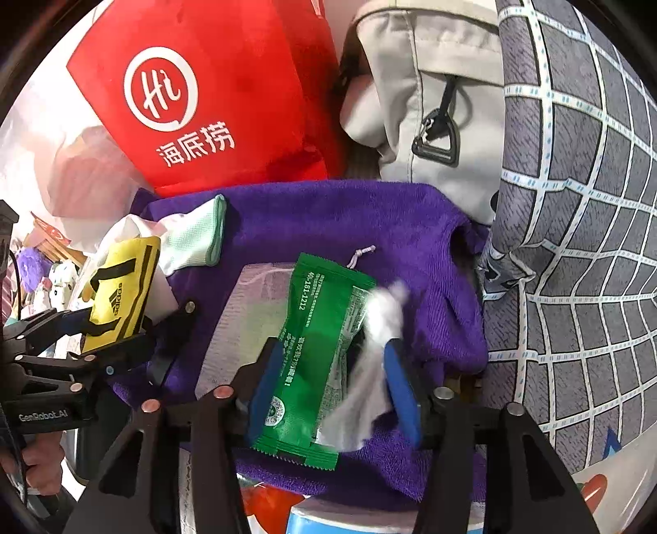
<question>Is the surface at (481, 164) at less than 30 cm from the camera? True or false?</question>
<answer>True</answer>
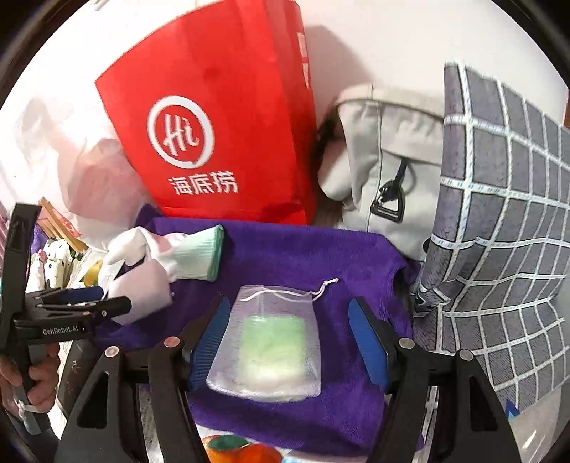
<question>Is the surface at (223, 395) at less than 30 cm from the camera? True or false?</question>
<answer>True</answer>
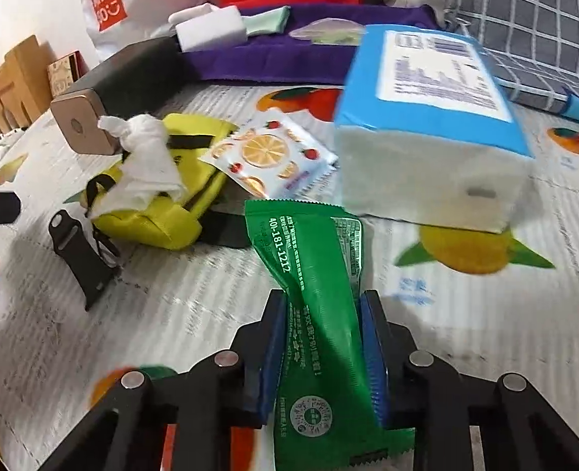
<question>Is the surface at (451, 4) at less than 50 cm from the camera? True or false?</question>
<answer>True</answer>
